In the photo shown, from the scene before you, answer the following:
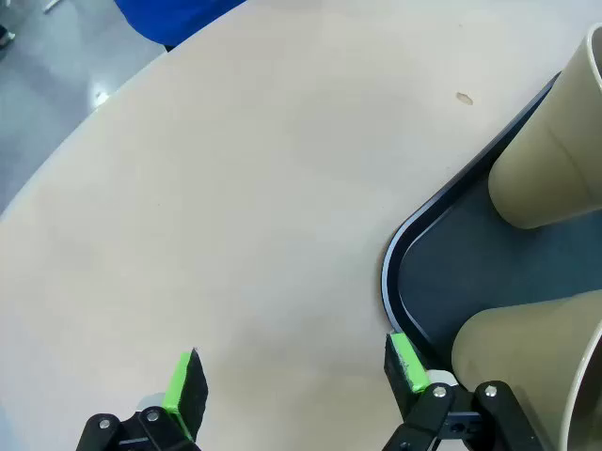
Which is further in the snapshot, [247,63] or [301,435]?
[247,63]

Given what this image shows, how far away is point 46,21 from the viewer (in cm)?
166.1

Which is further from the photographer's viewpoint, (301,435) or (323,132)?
(323,132)

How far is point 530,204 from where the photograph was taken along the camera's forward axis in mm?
188

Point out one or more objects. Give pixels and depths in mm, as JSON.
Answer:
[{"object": "tray", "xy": [395, 273], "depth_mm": 236}]

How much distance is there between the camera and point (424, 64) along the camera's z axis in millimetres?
268

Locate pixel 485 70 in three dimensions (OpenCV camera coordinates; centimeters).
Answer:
(17.4, -14.8, 26.1)

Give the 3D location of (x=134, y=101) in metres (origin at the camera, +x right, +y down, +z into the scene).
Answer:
(-0.165, -0.128, 0.296)

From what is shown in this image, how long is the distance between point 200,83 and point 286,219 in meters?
0.156

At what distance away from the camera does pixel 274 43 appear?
0.948 feet

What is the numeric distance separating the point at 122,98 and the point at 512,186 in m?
0.357

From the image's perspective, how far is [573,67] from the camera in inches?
4.17

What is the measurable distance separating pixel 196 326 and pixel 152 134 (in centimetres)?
17.4

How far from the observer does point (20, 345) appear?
0.263 m

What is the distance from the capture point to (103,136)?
0.960ft

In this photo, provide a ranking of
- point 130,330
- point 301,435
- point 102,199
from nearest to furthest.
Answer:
point 301,435 < point 130,330 < point 102,199

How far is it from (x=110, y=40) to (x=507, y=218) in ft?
6.627

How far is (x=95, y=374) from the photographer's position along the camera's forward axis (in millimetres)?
250
